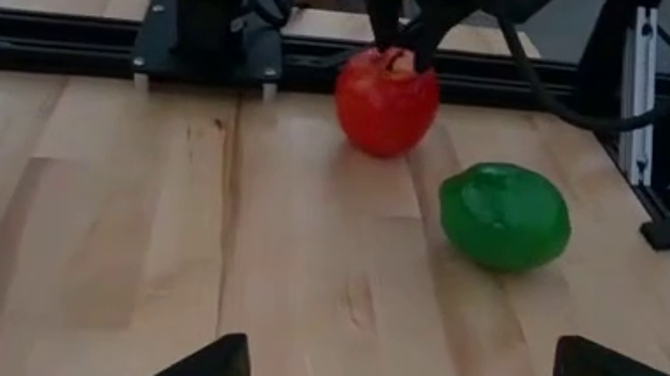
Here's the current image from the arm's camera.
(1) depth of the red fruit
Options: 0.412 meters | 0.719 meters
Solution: 0.412 meters
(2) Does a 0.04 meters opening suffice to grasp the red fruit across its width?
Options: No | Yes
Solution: No
